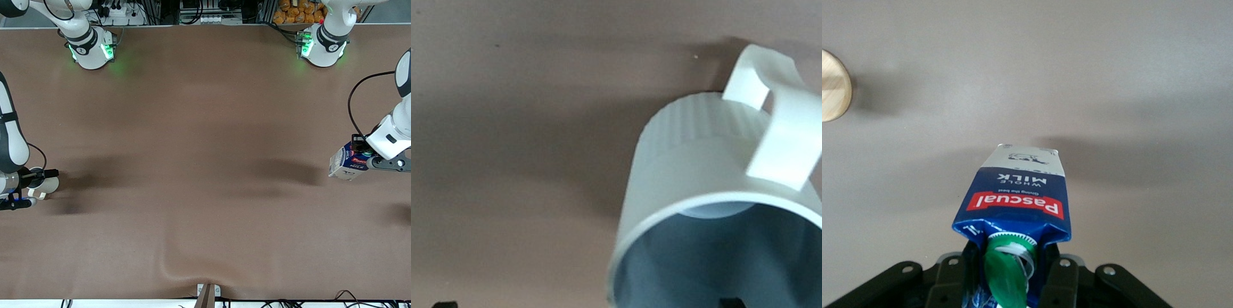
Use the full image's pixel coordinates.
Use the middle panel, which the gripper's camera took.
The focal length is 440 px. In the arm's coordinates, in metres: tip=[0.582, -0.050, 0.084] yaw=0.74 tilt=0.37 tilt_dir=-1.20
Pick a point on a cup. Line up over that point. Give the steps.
Cup: pixel (708, 177)
Spot straight below the gripper: (619, 186)
Offset right in the picture ≈ 0.039 m
Offset up in the picture ≈ 0.055 m
Picture right, in the arm's axes = (cos(yaw), sin(yaw)) = (cos(0.74), sin(0.74)) = (0.738, 0.674)
Picture up, in the arm's axes = (-sin(yaw), cos(yaw)) = (-0.674, 0.738)
Move = offset right * picture right + offset up * picture up = 0.039 * (0.738, 0.674) + 0.055 * (-0.674, 0.738) = (-0.008, 0.067) m
Goal = tip + move = (0.582, -0.050) + (-0.008, 0.067) = (0.574, 0.017) m
Length of the move = sqrt((-0.008)^2 + 0.067^2) = 0.067 m
Lined up already (within 0.02 m)? 0.067 >= 0.02, so no
